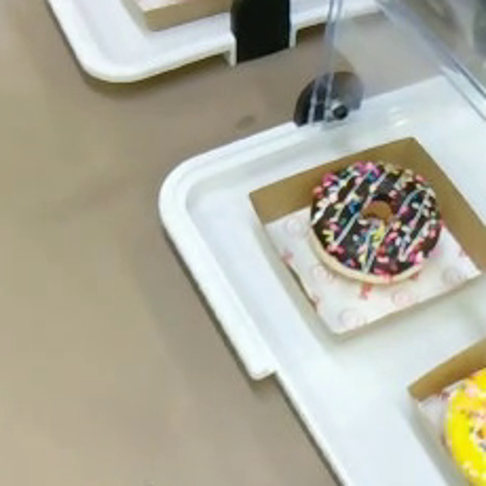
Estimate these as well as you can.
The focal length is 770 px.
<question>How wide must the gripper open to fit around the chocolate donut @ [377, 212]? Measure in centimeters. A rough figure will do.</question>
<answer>Close to 9 centimeters.</answer>
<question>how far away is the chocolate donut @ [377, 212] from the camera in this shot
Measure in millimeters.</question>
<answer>I'd say 530 millimeters.</answer>
